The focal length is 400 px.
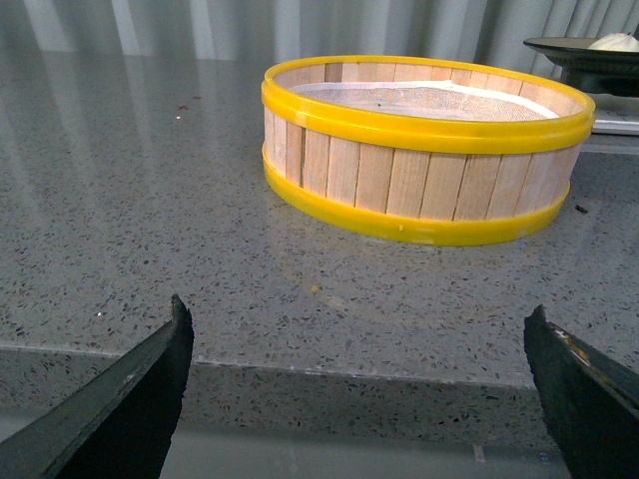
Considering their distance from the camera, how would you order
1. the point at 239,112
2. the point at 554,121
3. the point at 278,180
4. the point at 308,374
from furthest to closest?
the point at 239,112 → the point at 278,180 → the point at 554,121 → the point at 308,374

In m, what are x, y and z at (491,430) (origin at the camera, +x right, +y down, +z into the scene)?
(0.067, 0.072, 0.153)

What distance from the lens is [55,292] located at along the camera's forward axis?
0.573 ft

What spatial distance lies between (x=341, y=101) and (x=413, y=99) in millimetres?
70

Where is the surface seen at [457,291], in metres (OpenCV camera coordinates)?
(0.065, 0.022, 0.186)

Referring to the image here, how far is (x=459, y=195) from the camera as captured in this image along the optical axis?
20.4 centimetres

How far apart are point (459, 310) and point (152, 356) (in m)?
0.136

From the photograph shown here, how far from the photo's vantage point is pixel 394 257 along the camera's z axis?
208 mm

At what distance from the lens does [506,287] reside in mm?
190

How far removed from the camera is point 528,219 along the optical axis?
0.223 metres

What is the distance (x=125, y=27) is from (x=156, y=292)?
72.3 cm

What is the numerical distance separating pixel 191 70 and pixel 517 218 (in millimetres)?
598

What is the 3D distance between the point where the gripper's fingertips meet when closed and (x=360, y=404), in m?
0.063

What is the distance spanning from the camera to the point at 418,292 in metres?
0.184

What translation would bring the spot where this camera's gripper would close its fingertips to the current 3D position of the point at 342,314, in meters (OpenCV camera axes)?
(0.001, 0.008, 0.068)

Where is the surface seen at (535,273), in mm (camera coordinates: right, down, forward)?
(110, 15, 201)

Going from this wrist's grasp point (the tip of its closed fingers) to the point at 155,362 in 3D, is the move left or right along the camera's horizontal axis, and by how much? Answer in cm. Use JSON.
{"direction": "left", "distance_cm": 4.1}

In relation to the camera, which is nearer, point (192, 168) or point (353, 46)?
point (192, 168)

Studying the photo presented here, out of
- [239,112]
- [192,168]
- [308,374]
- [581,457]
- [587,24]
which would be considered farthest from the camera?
[587,24]

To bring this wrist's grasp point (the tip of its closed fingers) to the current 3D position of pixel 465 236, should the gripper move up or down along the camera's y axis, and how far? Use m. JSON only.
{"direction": "up", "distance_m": 0.026}

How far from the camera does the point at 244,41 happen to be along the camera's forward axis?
729 mm

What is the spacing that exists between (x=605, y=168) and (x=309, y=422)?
1.105 ft

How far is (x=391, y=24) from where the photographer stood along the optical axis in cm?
68.4

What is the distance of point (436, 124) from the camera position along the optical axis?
188 mm

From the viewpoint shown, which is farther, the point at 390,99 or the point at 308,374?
the point at 390,99

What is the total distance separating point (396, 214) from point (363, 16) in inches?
24.31

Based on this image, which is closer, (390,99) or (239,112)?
(390,99)
